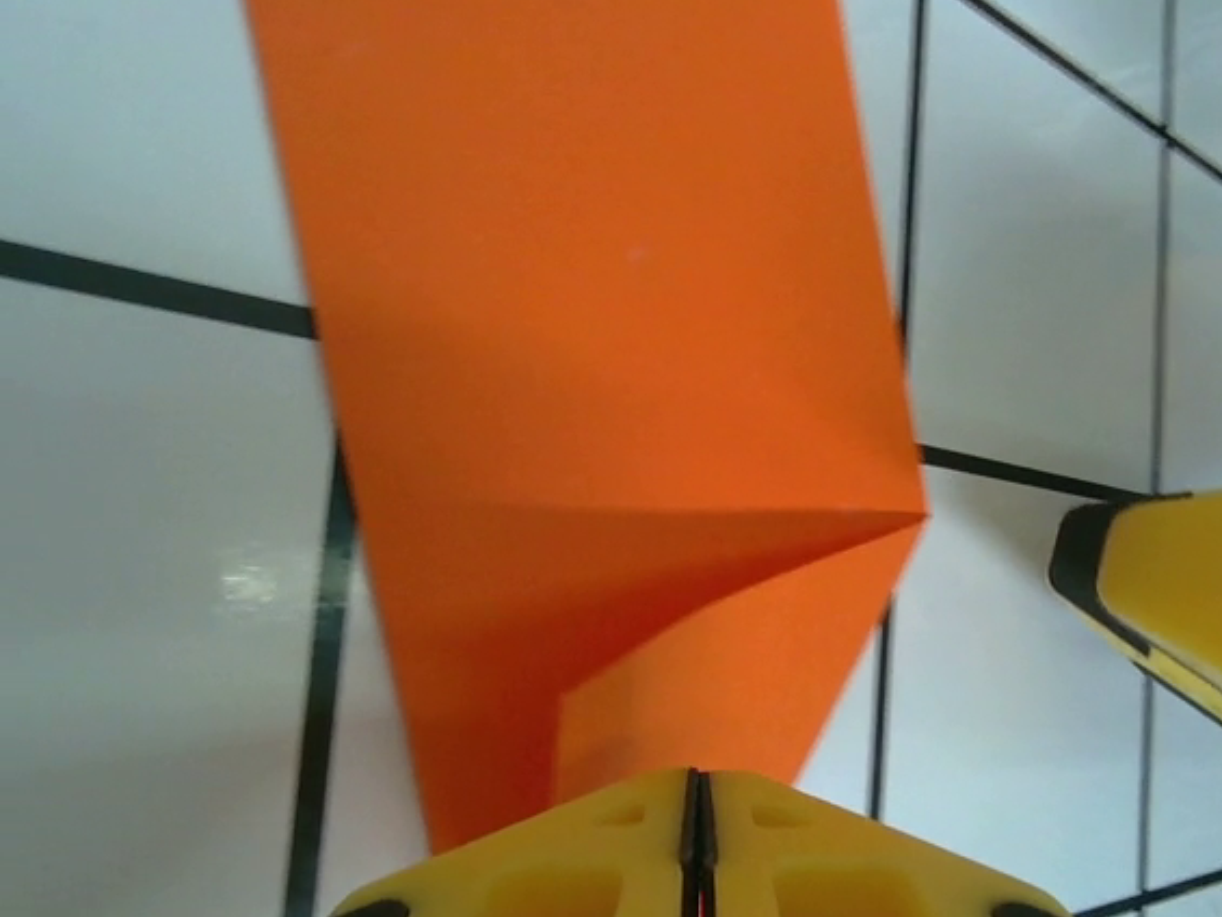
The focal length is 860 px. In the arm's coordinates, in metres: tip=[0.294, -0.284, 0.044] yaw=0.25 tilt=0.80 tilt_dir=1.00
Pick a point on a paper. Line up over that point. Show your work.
Paper: at (582, 297)
Spot straight below the gripper: (551, 748)
Gap right in the picture ≈ 0.004 m
Gap up in the picture ≈ 0.065 m
Picture right, in the arm's axes = (cos(yaw), sin(yaw)) = (cos(0.25), sin(0.25)) = (0.969, 0.247)
Picture up, in the arm's axes = (-sin(yaw), cos(yaw)) = (-0.247, 0.969)
Move = gap right * picture right + gap up * picture up = 0.004 * (0.969, 0.247) + 0.065 * (-0.247, 0.969) = (-0.012, 0.064) m
New position = tip + move = (0.294, -0.284) + (-0.012, 0.064) = (0.282, -0.220) m
Distance to move = sqrt((-0.012)^2 + 0.064^2) = 0.065 m
Lined up before the move (within 0.02 m)? 0.065 >= 0.02, so no
